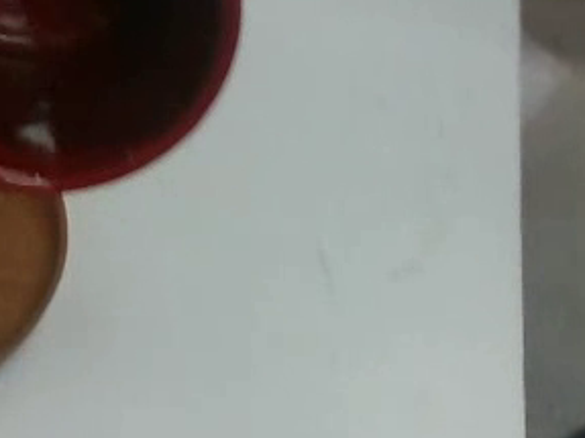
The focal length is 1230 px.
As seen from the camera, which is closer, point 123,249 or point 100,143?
point 100,143

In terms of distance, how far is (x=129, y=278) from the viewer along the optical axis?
0.55 m

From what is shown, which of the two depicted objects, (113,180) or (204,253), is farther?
(204,253)

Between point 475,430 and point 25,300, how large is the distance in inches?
8.12

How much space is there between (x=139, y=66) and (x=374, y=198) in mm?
236

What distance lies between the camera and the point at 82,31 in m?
0.41

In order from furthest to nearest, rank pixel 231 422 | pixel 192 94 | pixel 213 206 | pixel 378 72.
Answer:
pixel 378 72 > pixel 213 206 > pixel 231 422 > pixel 192 94

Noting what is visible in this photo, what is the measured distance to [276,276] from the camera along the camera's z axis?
1.867ft

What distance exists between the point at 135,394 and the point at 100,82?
183mm

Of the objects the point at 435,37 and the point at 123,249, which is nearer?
the point at 123,249

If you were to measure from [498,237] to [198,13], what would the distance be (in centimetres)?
29.0

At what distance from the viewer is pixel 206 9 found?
1.124ft

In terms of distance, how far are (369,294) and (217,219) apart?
79mm

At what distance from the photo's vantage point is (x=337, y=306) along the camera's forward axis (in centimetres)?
56.8

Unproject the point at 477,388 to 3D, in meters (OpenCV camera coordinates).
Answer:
(0.083, 0.076, 0.563)

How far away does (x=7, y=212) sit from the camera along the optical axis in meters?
0.54

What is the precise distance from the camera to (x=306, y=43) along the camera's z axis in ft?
2.08

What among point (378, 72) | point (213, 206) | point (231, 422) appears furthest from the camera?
point (378, 72)

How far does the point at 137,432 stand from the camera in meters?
0.52

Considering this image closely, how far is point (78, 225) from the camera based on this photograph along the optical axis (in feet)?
1.84

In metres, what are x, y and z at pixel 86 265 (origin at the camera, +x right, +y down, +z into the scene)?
(-0.093, 0.021, 0.553)

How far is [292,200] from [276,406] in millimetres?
105

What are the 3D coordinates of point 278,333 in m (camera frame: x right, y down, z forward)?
(-0.006, 0.052, 0.556)
